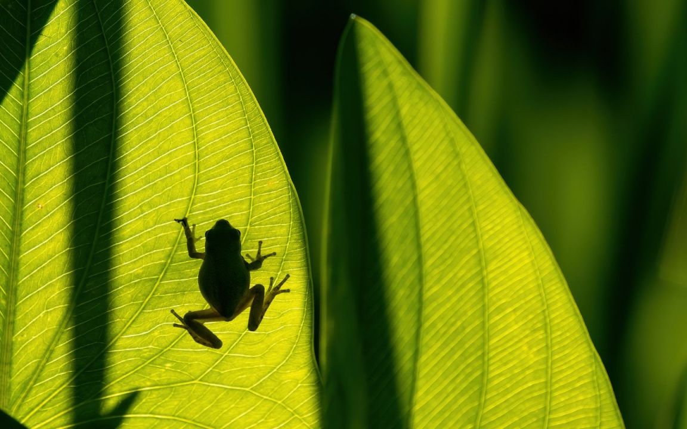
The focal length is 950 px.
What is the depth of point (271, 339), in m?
0.280
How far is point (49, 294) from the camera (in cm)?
26.3
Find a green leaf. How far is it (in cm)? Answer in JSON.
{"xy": [439, 272], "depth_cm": 25.2}
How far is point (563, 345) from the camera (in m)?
0.256
